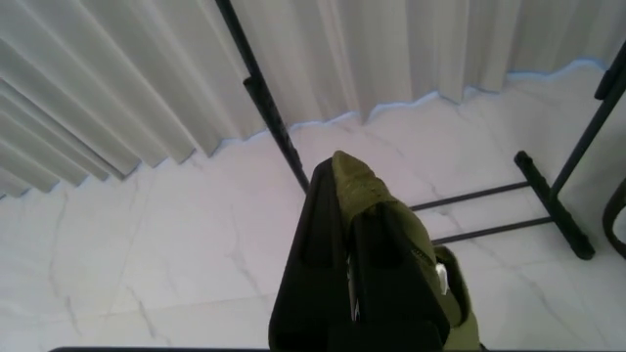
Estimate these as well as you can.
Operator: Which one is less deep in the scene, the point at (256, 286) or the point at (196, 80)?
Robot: Going with the point at (256, 286).
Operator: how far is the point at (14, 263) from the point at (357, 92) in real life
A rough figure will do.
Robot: That's roughly 1.9 m.
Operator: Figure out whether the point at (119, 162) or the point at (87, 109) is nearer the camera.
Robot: The point at (87, 109), I think.
